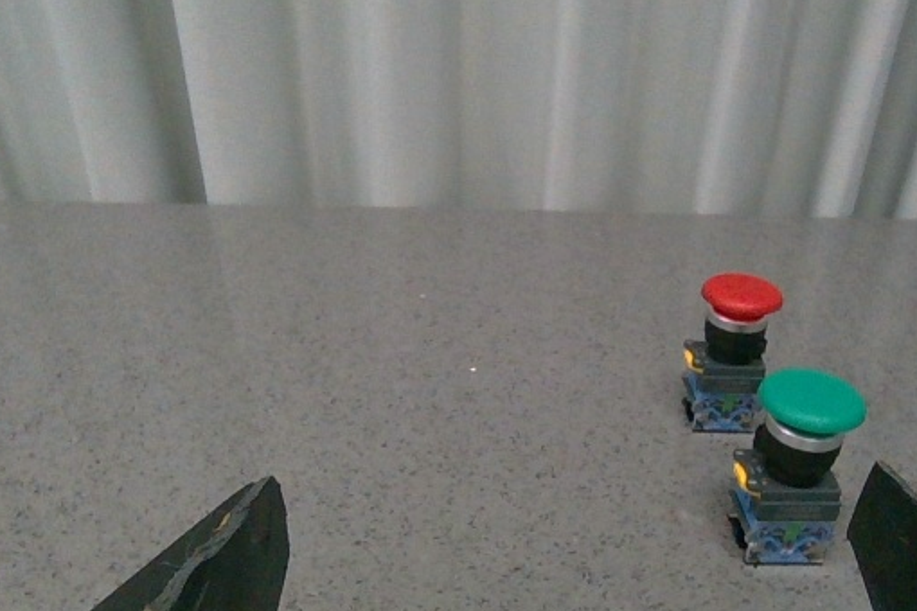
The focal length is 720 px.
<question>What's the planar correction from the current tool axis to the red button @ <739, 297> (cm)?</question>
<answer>right 10.5 centimeters / down 8.2 centimeters</answer>
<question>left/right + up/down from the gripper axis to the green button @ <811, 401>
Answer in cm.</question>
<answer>right 10.6 centimeters / down 8.1 centimeters</answer>
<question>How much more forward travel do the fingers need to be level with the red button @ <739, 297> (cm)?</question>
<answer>22.3 centimeters</answer>
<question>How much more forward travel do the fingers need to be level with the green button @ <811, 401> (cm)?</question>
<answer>13.6 centimeters</answer>
